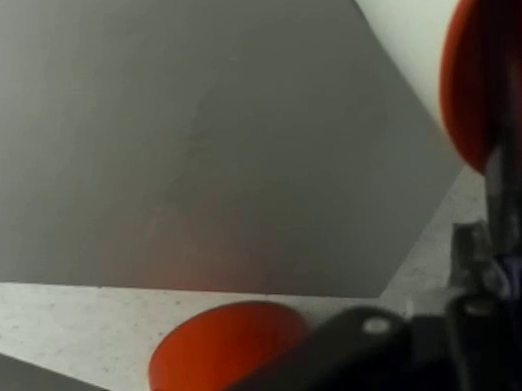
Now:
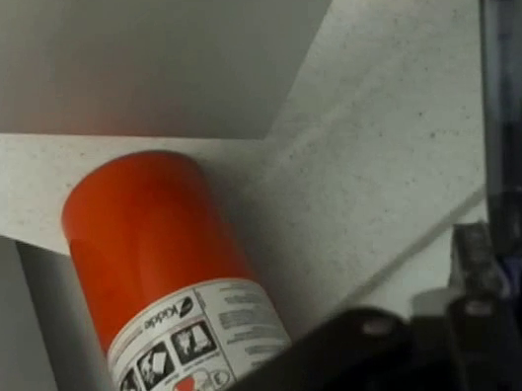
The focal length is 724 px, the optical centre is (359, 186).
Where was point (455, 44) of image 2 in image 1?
out of view
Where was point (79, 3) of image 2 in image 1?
[191, 157]
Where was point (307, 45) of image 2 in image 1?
[435, 202]
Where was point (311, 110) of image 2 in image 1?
[432, 268]
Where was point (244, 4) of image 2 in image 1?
[370, 159]
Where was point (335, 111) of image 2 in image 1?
hidden
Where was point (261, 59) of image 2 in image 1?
[383, 215]
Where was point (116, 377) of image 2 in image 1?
out of view
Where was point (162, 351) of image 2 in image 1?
out of view
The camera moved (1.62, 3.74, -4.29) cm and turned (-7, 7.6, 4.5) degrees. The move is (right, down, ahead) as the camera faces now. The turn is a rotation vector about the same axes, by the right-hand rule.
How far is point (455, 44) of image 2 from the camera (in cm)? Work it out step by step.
In image 1: out of view, so can't triangulate
Depth ≈ 38.9 cm
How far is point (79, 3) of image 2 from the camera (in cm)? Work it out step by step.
In image 1: (191, 157)
Lens distortion: small
Corrected for the turn = (191, 157) rotated by (7, -7.6, -4.5) degrees = (78, 82)
Disparity in y = 82 - 3 = 79 px
Pixels from centre = 82 - 186 = -104 px
Depth = (focal length × move down - pixels from centre × move ahead) / disparity = (724 × 3.74 - (-104) × (-4.29)) / 79 = (2707.76 - 446.16) / 79 = 2261.6 / 79 = 28.6 cm
